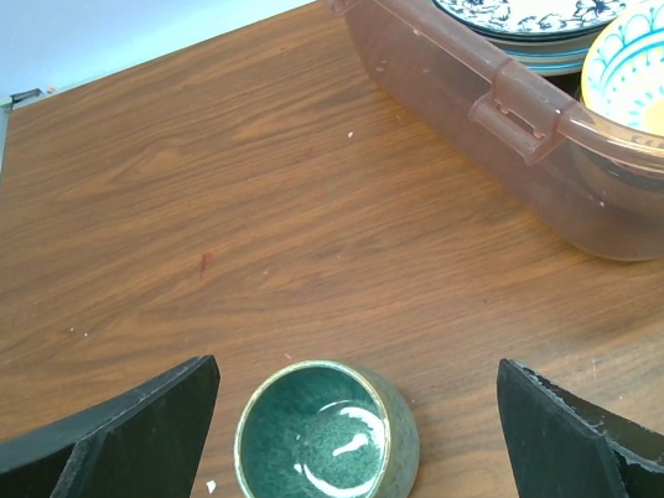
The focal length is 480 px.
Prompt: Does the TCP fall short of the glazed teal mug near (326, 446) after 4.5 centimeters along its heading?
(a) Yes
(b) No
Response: a

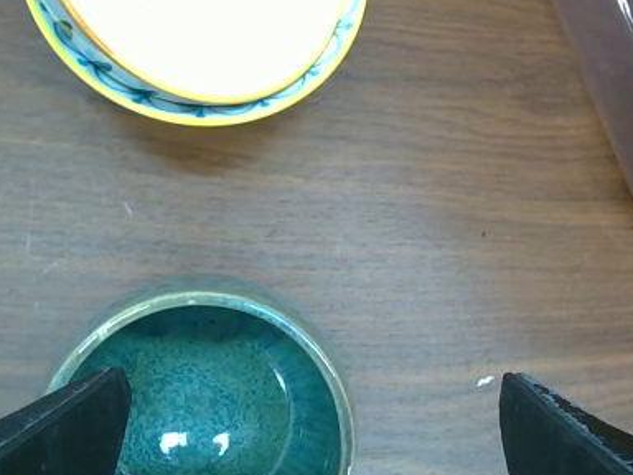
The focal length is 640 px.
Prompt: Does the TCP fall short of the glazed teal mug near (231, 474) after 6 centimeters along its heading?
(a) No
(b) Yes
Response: a

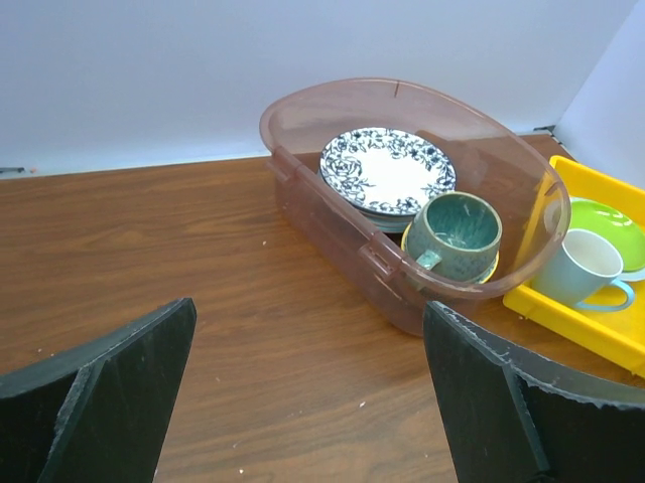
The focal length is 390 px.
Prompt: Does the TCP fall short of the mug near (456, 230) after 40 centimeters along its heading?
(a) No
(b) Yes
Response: a

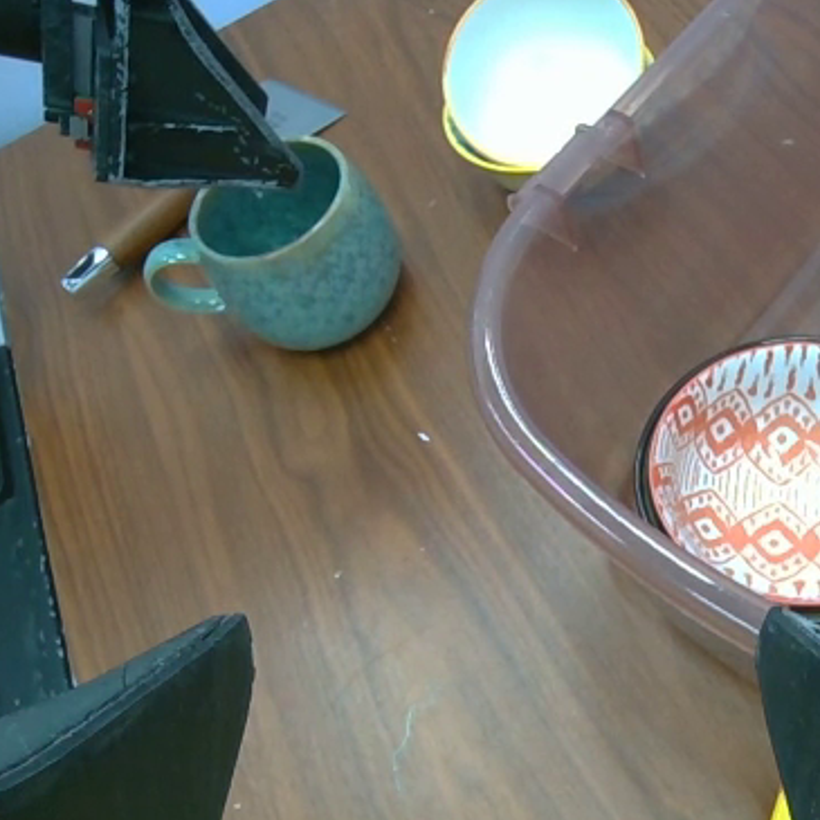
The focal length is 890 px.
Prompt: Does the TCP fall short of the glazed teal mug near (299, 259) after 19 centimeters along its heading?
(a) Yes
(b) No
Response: a

